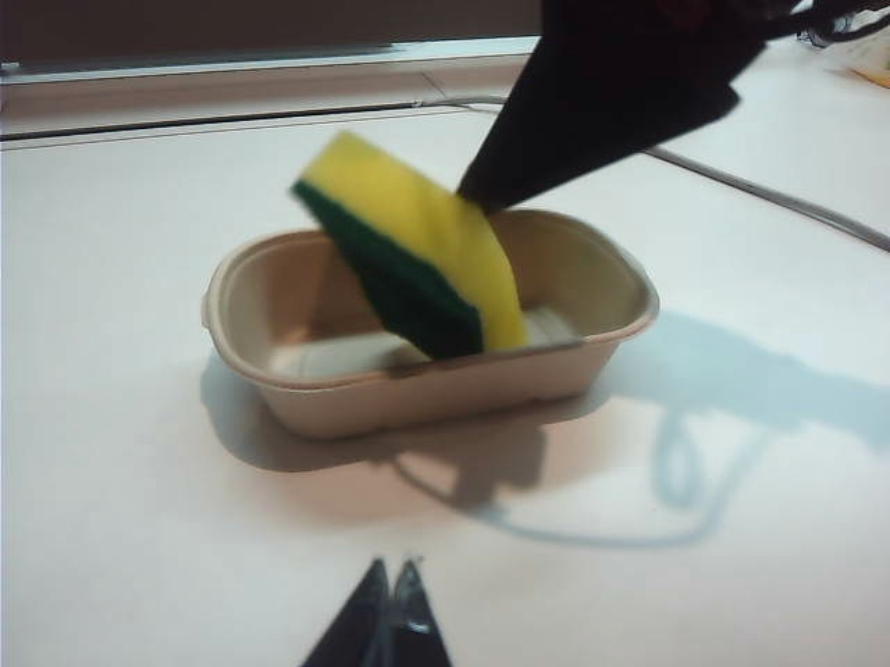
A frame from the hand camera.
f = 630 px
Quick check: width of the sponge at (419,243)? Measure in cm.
5.2 cm.
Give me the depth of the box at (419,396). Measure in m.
0.245 m.
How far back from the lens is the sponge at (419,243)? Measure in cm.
20.5 cm.
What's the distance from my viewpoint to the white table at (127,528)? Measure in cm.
22.8 cm.
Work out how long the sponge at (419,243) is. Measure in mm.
95 mm.
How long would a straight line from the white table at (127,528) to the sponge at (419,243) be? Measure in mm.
147 mm.
